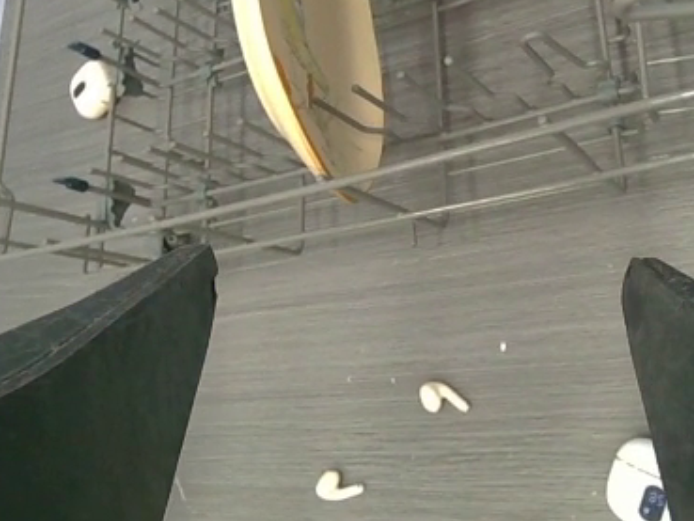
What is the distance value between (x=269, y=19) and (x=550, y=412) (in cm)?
26.7

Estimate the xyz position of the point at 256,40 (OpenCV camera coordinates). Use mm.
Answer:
(-38, -93, 310)

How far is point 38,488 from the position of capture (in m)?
0.091

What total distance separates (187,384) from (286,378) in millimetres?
400

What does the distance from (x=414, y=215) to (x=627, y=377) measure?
167 millimetres

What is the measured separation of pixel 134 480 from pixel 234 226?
47.6 centimetres

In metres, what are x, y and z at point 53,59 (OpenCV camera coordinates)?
(-0.297, -0.206, 0.766)

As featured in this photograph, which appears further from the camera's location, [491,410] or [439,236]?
[439,236]

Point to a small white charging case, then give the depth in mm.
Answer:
[644, 491], 370 mm

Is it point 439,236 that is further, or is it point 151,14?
point 151,14

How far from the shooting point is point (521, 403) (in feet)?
1.431

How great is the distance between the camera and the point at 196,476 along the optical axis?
1.871ft

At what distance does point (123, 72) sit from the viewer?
22.47 inches

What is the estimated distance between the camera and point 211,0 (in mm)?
639

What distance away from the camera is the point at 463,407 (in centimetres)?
45.4

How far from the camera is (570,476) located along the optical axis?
415mm

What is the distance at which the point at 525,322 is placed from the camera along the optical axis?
0.442m

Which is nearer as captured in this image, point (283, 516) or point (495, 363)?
point (495, 363)
